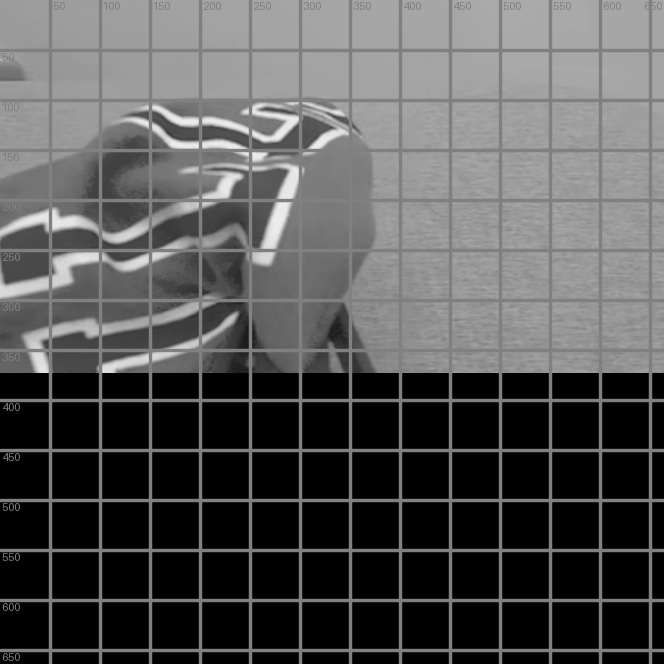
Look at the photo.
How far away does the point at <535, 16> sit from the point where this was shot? ~59.3cm
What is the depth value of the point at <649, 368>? ~19.0cm
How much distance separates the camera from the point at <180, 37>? ~57.0cm
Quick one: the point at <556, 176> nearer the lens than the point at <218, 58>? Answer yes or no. yes
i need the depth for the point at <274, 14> ~56.6cm
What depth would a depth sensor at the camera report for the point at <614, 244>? ~23.5cm
